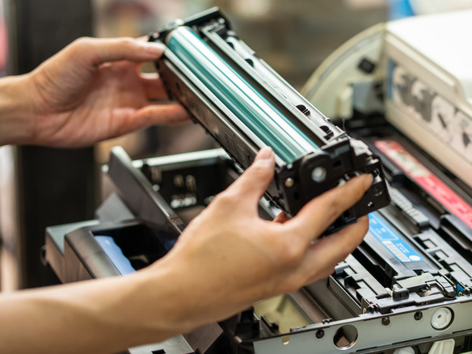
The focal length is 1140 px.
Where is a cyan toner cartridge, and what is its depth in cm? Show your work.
Pixel: (262, 115)
Opposite edges: (160, 31), (373, 210)
Apparent size = √((373 − 160)² + (210 − 31)²) = 278 px
Physical size ≈ 27.7 cm
Distance from the camera = focal length × physical size ÷ apparent size = 1140 × 27.7 ÷ 278 = 113.6 cm
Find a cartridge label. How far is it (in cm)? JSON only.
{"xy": [443, 194], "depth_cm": 130.3}
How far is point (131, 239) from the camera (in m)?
1.30
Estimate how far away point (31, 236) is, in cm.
172.3
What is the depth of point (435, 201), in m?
1.29
